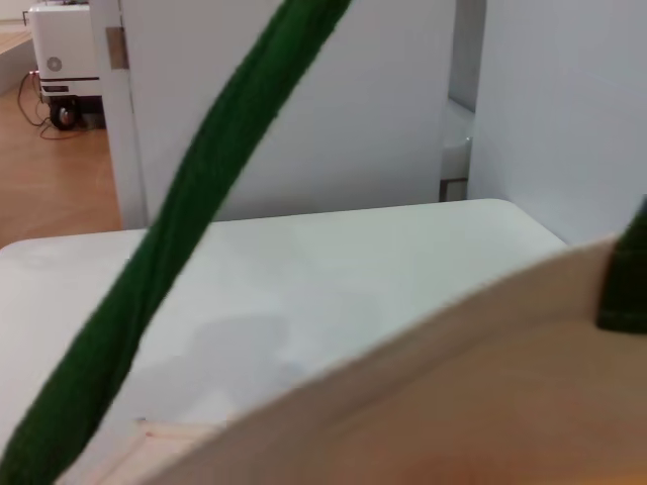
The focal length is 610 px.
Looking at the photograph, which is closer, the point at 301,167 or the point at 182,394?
the point at 182,394

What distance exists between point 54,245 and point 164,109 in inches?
6.77

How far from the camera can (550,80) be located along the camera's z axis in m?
0.650

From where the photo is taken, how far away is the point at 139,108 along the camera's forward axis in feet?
2.011

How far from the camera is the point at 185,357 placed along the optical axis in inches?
17.51

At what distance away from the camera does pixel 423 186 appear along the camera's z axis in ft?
2.452

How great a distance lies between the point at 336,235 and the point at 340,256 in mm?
41

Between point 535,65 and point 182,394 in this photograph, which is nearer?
point 182,394

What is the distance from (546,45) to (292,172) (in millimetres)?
301

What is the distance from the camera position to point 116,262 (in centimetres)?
57.5

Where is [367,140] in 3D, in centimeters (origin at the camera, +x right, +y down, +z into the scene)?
(4.3, -11.8, 70.3)

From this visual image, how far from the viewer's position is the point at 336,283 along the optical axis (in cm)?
53.8

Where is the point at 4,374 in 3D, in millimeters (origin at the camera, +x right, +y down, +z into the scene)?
(-226, 91, 430)

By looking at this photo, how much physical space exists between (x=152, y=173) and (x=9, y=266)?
16.1 cm

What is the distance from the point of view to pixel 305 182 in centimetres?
70.6

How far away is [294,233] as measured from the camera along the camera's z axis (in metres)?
0.622

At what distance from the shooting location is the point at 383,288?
0.533 meters

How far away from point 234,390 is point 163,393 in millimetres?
46

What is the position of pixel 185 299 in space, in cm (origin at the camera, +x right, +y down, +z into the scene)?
(-12.1, 4.7, 51.4)

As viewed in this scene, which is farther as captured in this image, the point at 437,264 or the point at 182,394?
the point at 437,264

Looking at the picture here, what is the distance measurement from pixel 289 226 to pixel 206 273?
4.59 inches
